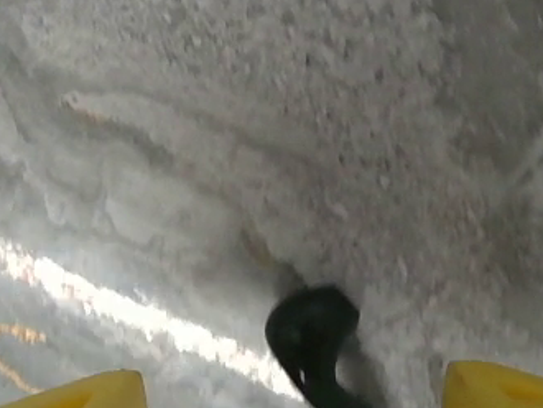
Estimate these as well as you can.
what is distance of the point at <535, 260> to the camera
Round it. Write numbers in words.
eleven centimetres

Depth of the point at <441, 389> from the viewer? Round it. Write numbers in words.
twelve centimetres

Tell me the distance from the viewpoint to the point at <484, 211>. Round it. Write numbers in words.
eleven centimetres

What's the depth to the point at <241, 245>? Round it. Write numbers in words.
twelve centimetres

How much is the distance from the point at <484, 211> to the point at <241, 245>? Round it. Write numbers in words.
four centimetres

Camera-to-point at <114, 191> range? Round it. Write numbers in words.
twelve centimetres

Give me the depth of the point at <364, 134>. Round it. Write numbers in words.
eleven centimetres

